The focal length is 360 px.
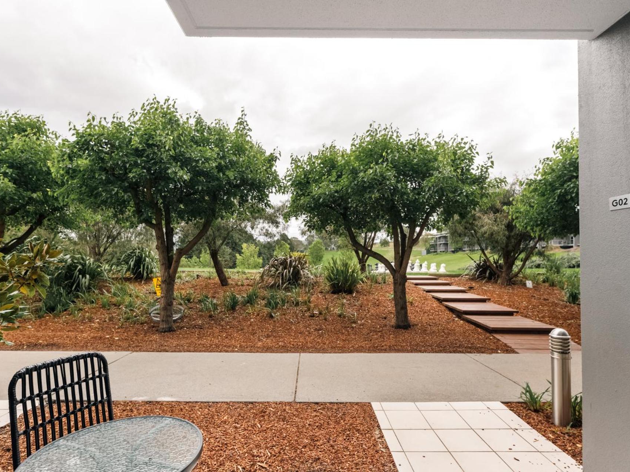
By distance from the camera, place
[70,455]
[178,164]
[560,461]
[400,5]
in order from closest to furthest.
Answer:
[70,455], [400,5], [560,461], [178,164]

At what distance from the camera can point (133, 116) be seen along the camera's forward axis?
5.95 meters

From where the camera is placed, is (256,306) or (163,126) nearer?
(163,126)

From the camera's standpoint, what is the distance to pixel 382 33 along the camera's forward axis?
237 cm

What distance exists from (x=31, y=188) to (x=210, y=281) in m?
4.97

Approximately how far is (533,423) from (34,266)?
3.92 m

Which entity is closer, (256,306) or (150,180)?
(150,180)

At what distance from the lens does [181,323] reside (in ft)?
23.2

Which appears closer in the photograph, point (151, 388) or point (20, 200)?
point (151, 388)

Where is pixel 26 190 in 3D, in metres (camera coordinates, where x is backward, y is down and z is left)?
(-7.85, -0.97, 6.15)

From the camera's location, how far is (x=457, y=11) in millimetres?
2112

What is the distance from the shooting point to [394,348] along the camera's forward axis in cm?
558

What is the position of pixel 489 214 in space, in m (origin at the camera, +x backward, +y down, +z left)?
(-12.08, -0.71, -5.82)

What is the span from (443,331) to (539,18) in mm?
5433

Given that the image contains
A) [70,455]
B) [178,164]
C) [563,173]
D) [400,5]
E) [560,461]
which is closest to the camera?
[70,455]

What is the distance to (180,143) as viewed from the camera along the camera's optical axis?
19.0 feet

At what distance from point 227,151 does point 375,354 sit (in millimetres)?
4209

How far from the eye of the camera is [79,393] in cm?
210

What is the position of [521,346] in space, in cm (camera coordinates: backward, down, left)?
(-567, 174, -325)

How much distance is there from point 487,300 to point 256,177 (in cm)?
671

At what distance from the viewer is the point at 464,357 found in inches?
201

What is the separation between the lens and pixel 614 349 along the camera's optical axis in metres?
2.18

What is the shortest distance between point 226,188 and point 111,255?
25.7 ft
